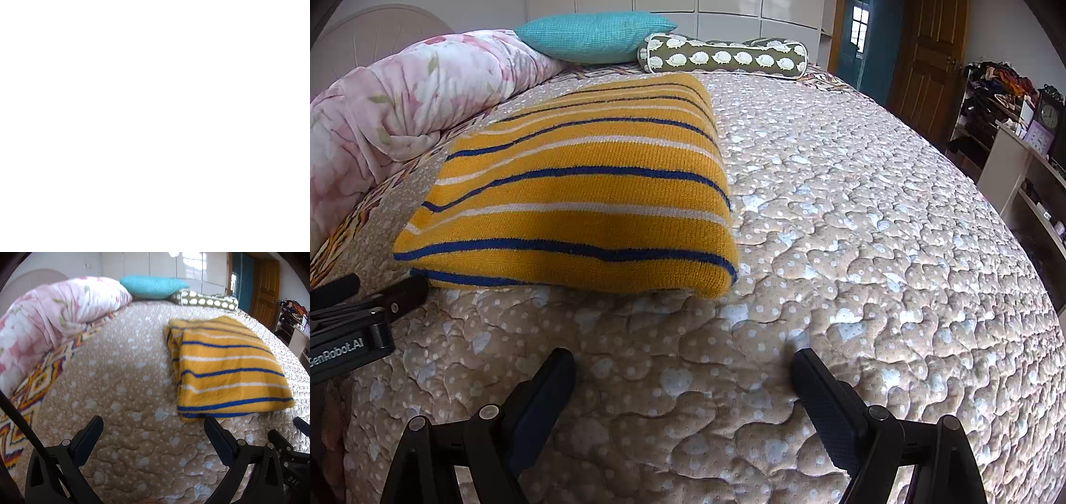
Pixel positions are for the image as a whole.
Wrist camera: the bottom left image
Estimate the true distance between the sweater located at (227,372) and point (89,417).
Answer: Approximately 17.6 cm.
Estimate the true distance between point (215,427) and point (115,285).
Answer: Approximately 67.9 cm.
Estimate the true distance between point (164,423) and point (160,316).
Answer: Approximately 38.2 cm.
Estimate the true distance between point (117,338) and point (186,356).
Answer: Approximately 20.3 cm.
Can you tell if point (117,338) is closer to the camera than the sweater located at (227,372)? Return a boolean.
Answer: false
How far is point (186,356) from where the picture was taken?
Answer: Point (186,356) sits about 13.5 cm away.
